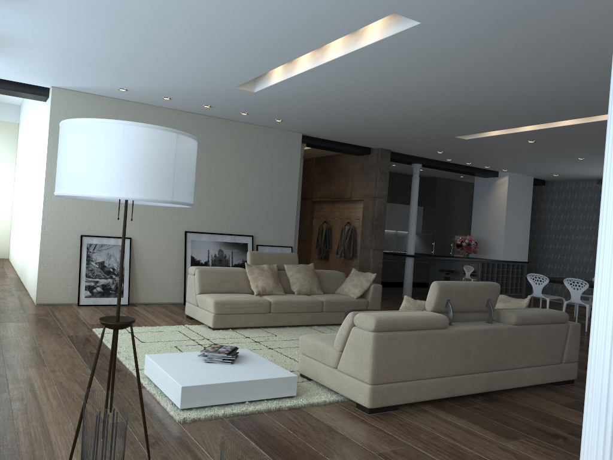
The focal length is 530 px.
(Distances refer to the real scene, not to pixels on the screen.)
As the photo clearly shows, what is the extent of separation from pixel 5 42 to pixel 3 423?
13.5ft

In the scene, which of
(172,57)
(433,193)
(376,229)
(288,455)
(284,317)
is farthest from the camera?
(433,193)

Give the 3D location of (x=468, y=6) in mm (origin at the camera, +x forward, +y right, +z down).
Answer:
(3883, 1184, -1631)

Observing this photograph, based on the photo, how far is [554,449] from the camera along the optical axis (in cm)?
339

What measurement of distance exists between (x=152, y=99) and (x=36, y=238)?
266cm

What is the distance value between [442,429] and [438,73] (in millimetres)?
3533

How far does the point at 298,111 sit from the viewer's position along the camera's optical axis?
7668mm

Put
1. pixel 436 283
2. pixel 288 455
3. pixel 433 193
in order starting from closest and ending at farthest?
1. pixel 288 455
2. pixel 436 283
3. pixel 433 193

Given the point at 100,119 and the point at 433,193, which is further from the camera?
the point at 433,193

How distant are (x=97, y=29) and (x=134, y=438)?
3.70 metres

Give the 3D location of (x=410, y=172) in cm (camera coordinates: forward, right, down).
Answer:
(1383, 271, -149)

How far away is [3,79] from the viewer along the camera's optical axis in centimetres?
721

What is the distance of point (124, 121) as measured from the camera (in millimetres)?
2490

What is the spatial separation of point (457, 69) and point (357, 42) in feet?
3.58

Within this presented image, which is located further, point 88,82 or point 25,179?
point 25,179

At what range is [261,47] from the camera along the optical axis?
5089 millimetres

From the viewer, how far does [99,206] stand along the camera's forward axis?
25.1 feet

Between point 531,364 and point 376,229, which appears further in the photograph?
point 376,229

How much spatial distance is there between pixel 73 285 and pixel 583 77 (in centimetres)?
684

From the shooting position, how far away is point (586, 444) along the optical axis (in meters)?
2.01

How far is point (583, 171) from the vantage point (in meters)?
11.4

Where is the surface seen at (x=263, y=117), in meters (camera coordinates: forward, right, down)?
(8.27, -0.68, -1.76)

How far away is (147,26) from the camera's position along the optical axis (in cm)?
476
